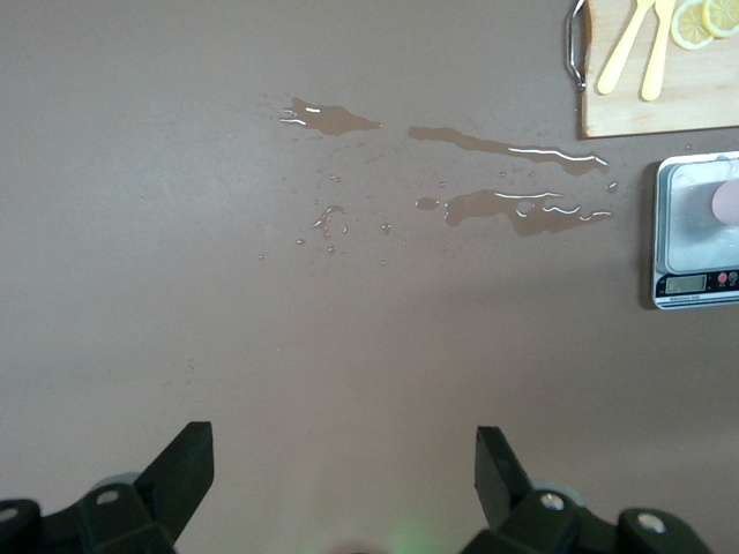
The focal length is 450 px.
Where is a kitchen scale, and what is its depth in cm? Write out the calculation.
Position in the image: (696, 216)
Edge pixels: (695, 155), (695, 306)
Size in pixels = 306 - 155 = 151 px
True size ~ 20.3 cm
Distance = focal length * true size / size in pixels = 450 * 20.3 / 151 = 60.5 cm
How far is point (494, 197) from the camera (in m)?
0.599
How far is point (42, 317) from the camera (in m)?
0.618
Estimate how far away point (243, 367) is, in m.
0.640
